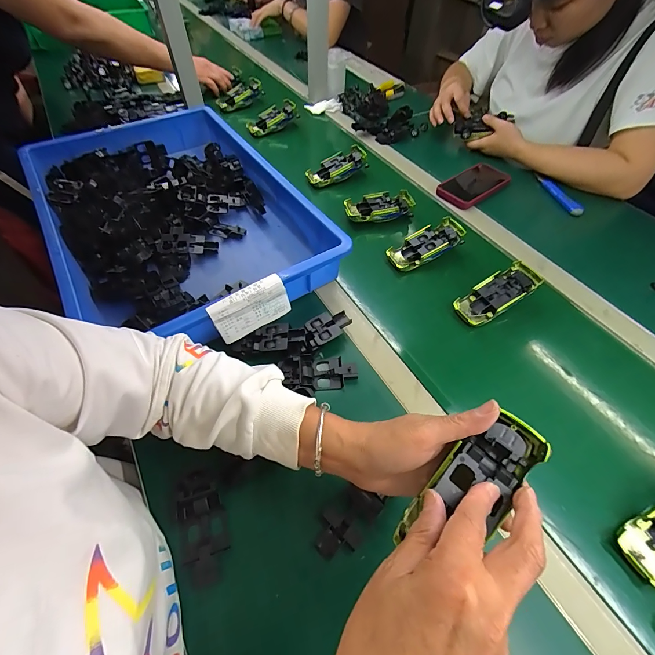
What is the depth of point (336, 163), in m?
0.681
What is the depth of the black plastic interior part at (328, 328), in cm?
45.6
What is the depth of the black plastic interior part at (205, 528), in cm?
32.3
